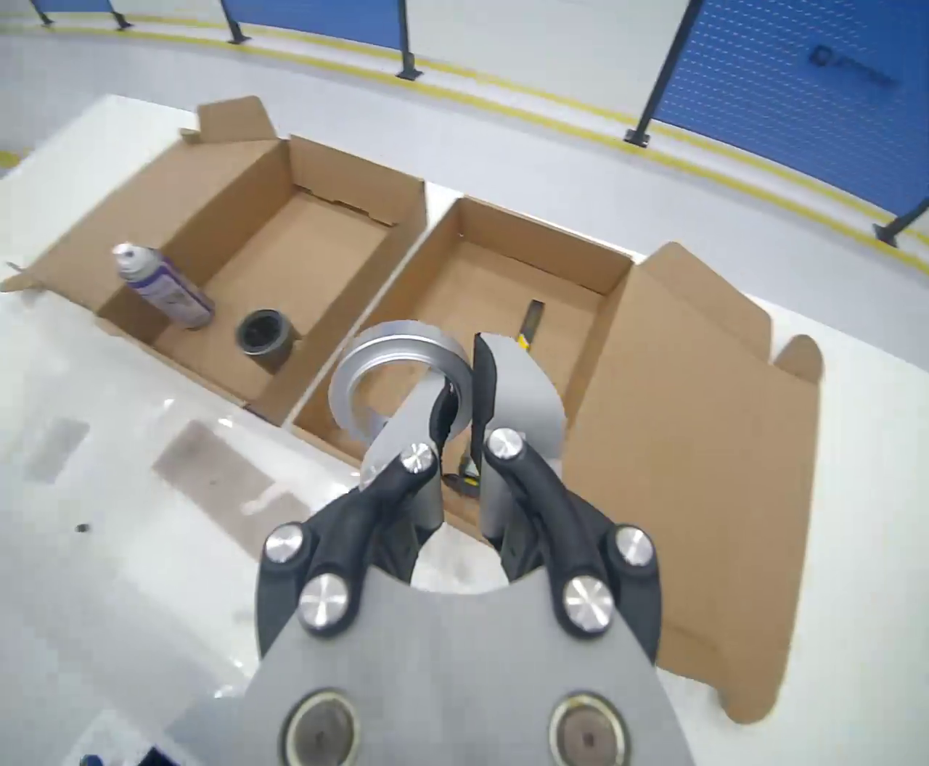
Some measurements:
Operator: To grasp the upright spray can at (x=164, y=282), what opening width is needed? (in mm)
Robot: 45 mm
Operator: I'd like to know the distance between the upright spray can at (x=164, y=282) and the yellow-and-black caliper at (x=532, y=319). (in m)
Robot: 0.386 m
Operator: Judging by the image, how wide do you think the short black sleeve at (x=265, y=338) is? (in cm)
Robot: 5.6 cm
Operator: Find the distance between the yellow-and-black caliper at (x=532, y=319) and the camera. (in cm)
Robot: 40.4 cm
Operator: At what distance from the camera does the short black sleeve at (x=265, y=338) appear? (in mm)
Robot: 335 mm
